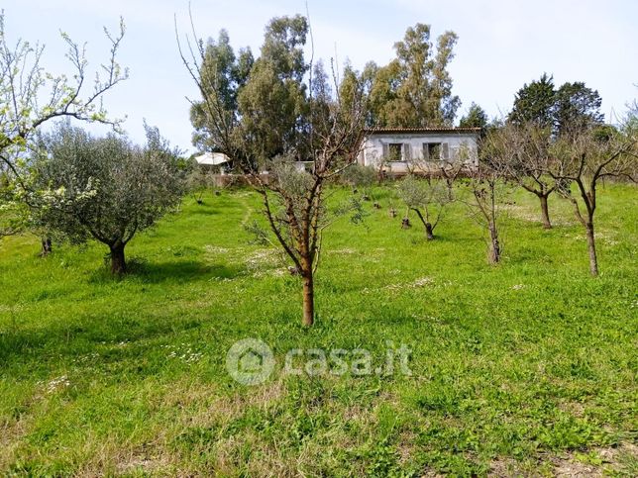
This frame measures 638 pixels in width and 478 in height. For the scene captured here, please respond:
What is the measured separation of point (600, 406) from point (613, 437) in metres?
0.78

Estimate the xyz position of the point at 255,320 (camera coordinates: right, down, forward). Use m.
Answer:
(-1.40, 1.78, 9.79)

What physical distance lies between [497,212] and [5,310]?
76.1 ft

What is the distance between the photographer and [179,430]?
16.8 ft

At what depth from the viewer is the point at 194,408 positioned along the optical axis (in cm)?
561

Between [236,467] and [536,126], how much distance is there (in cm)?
2519

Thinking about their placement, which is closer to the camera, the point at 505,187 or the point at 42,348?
the point at 42,348

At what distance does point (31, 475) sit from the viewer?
4461mm

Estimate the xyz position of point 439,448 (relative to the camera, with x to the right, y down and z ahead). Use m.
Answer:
(1.25, 2.19, 4.65)

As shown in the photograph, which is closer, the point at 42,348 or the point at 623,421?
the point at 623,421

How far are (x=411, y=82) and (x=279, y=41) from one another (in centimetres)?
1458

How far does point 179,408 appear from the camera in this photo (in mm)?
5703

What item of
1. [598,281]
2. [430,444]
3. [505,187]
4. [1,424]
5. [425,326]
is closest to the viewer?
[430,444]

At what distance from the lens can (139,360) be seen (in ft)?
25.8

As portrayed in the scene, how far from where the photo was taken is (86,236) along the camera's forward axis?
658 inches

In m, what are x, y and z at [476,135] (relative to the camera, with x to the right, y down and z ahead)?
(11.85, -7.85, 33.72)

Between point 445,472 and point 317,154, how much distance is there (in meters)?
6.05

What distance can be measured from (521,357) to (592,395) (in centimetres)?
131

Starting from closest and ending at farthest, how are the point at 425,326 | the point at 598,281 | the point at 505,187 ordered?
the point at 425,326 → the point at 598,281 → the point at 505,187

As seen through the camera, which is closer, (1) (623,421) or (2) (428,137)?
(1) (623,421)

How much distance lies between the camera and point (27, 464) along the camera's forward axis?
4.61m

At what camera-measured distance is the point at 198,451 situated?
184 inches

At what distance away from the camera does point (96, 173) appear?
16641 millimetres
